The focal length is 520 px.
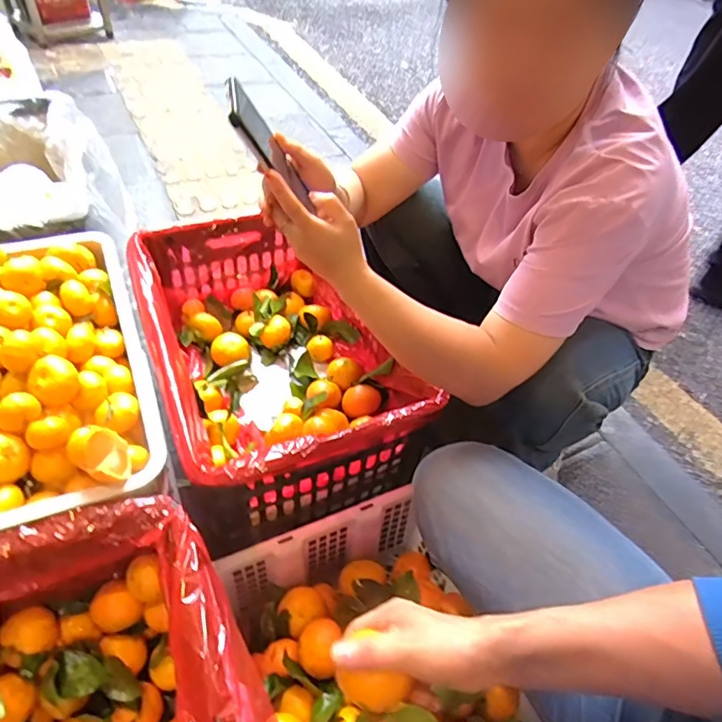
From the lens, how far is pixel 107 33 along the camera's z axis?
1.96 meters

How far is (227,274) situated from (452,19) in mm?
580

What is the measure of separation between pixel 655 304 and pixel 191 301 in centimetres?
73.1

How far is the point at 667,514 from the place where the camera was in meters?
0.92

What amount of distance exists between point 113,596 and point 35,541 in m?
0.12

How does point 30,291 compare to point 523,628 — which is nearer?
point 523,628

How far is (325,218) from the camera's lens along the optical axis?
1.743ft

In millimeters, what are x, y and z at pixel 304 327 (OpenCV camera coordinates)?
(-98, -59, 908)

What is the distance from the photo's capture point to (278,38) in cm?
240.5

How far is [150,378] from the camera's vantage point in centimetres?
63.8

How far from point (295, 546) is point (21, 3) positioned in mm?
2147

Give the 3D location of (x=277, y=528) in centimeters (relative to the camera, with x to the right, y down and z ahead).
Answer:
(-11.5, 23.1, 71.5)

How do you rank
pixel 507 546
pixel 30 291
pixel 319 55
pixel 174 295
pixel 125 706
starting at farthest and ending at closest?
pixel 319 55
pixel 174 295
pixel 30 291
pixel 125 706
pixel 507 546

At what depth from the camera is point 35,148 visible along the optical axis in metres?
1.08

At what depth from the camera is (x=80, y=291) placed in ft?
2.32

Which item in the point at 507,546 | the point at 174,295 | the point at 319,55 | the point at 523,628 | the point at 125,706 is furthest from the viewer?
the point at 319,55

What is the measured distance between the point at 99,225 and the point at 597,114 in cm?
73.1

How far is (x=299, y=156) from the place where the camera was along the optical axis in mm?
545

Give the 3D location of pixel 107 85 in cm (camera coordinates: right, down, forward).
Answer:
(-82.4, -89.4, 168.9)

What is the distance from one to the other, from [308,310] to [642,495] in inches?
26.84

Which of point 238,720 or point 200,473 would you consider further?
point 200,473

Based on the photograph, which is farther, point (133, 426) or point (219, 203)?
point (219, 203)

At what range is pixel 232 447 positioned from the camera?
2.470ft
